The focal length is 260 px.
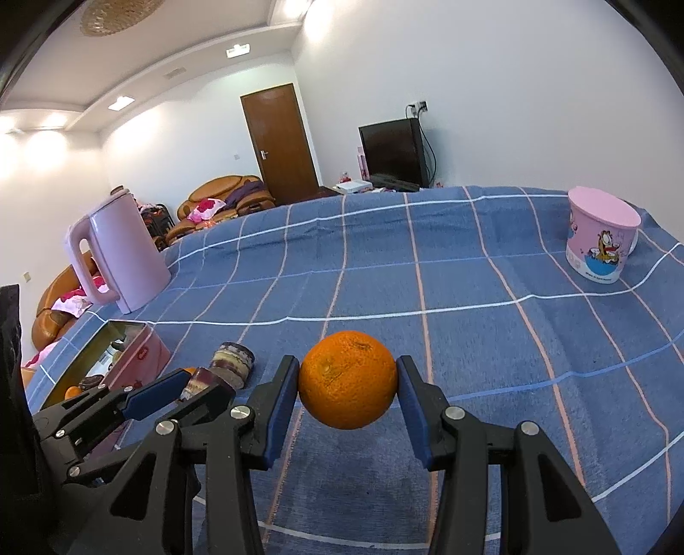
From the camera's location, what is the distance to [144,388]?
0.392 feet

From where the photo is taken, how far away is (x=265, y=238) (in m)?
0.384

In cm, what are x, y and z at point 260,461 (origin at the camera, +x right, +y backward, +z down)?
(-2.4, -6.0, 4.7)

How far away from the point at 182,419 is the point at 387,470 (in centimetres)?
11.4

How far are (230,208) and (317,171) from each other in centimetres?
177.5

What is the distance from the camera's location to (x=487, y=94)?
803 millimetres

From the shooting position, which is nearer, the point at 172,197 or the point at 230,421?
the point at 230,421

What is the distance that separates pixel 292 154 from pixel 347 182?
88.66 inches

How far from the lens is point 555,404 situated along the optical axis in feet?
0.381

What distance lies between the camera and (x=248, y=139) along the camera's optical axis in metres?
3.441

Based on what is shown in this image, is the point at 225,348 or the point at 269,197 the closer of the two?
the point at 225,348

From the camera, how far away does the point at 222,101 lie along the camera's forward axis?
2.981 meters

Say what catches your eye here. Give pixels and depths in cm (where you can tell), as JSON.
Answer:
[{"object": "mug", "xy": [599, 243]}, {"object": "orange", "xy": [347, 379], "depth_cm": 10.0}]

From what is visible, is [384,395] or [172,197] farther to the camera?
[172,197]

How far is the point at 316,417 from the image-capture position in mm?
105

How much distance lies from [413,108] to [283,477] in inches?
71.37

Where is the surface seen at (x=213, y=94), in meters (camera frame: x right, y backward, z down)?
(-2.081, -2.848, -3.157)

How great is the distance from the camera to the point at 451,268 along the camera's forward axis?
273 mm
